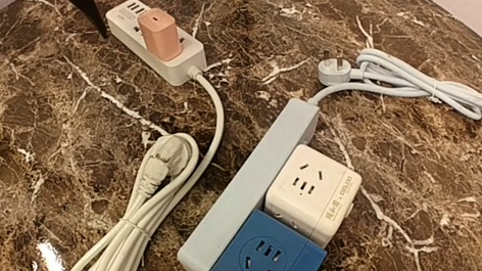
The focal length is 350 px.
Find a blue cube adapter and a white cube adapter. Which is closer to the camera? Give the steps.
Blue cube adapter: at (267, 263), depth ~ 22.1 cm
White cube adapter: at (312, 191), depth ~ 24.3 cm
Comparison: 22.1 < 24.3
Answer: blue cube adapter
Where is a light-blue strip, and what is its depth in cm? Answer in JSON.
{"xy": [251, 181], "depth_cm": 25.8}
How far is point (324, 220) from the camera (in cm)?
23.4
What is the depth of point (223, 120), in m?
0.334
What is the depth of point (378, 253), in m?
0.275
